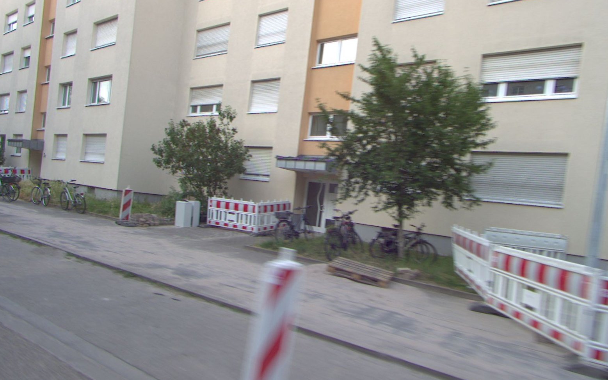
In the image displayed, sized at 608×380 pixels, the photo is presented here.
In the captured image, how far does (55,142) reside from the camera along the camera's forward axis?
22735 mm

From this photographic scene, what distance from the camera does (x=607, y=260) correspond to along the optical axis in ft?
30.0

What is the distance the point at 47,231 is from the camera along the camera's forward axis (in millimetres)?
9613

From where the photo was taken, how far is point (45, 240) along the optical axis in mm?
8343

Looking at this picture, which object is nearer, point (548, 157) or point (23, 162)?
point (548, 157)

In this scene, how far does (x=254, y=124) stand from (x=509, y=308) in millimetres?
13055

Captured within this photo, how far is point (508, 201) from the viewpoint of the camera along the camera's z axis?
1071cm

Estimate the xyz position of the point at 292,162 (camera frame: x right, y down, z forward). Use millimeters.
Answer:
(-387, -925, 13877)

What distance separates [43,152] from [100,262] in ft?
67.0

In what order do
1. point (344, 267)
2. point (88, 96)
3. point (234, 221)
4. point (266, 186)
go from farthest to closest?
1. point (88, 96)
2. point (266, 186)
3. point (234, 221)
4. point (344, 267)

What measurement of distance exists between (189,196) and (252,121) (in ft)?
15.0

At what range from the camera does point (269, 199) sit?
15904mm

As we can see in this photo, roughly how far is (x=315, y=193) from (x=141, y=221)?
689 centimetres

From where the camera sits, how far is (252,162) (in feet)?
55.3

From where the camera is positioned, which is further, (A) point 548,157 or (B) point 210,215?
(B) point 210,215

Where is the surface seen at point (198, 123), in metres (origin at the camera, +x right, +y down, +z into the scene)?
(-4.46, -2.71, 16.71)

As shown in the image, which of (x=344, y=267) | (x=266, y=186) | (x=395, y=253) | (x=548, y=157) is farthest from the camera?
(x=266, y=186)

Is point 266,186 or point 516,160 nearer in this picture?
point 516,160

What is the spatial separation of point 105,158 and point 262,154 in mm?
8159

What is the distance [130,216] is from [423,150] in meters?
9.60

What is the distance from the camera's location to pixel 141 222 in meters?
12.8

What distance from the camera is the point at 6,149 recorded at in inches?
1071

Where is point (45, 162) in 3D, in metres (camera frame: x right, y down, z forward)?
(-15.04, -1.51, 23.14)
